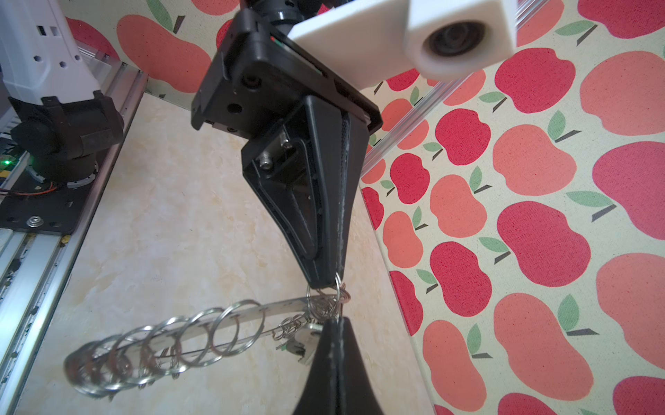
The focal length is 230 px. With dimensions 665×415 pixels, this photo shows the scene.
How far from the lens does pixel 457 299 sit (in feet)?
2.073

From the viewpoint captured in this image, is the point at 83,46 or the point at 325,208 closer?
the point at 325,208

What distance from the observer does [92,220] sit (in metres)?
0.349

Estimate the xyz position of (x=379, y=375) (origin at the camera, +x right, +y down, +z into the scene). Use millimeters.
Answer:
(99, 379, 529)

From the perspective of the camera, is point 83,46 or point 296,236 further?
point 83,46

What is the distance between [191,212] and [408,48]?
482 mm

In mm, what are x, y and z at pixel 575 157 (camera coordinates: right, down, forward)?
(540, -85, 525)

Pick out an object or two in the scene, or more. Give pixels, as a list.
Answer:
- silver key (304, 343)

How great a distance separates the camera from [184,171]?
19.30 inches

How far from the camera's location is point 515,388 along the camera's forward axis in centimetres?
51.2

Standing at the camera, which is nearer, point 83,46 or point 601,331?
point 601,331

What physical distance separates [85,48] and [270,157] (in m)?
0.680

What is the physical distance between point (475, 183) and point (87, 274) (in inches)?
32.51

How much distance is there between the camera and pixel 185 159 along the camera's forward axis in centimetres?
50.7

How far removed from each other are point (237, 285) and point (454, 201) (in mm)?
616

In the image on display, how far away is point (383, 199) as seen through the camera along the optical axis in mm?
893

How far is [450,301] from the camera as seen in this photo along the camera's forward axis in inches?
25.34

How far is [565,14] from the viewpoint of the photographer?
586 mm
